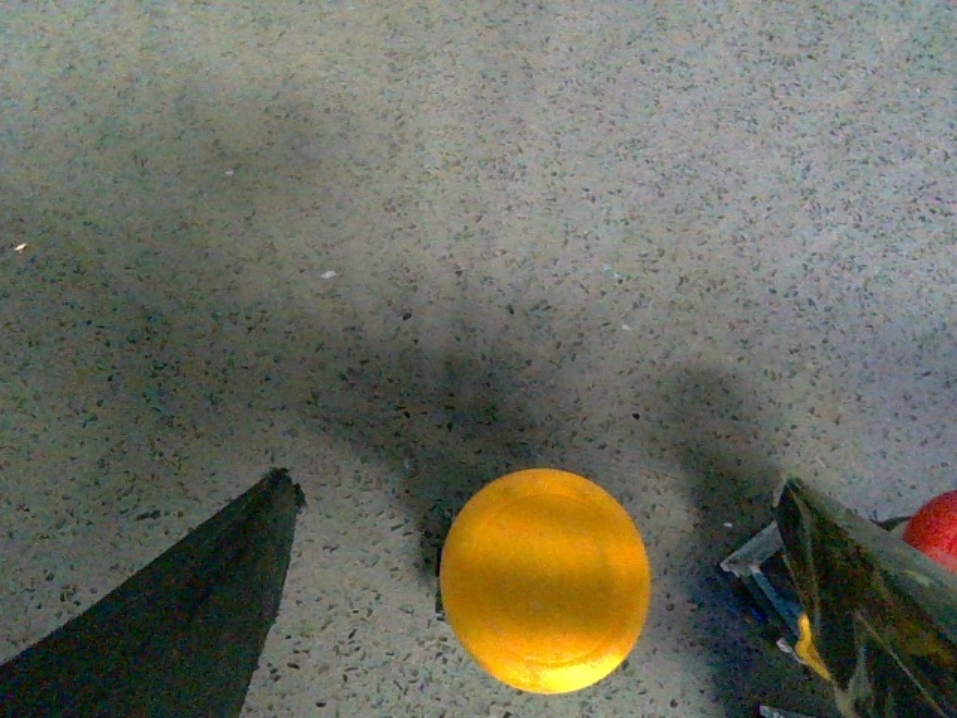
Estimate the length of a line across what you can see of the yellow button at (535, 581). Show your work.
Physical size ≈ 3.8 cm
Opposite edges: (440, 581), (651, 581)
Size in pixels = 651 − 440 = 211 px
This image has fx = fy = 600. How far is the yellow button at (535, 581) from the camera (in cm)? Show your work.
Depth = focal length × physical size ÷ size in pixels = 600 × 3.8 ÷ 211 = 10.8 cm
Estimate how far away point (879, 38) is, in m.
0.273
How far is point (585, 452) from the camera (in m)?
0.191
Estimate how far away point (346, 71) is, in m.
0.243
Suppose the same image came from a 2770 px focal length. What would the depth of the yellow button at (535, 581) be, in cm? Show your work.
Depth = focal length × physical size ÷ size in pixels = 2770 × 3.8 ÷ 211 = 49.9 cm
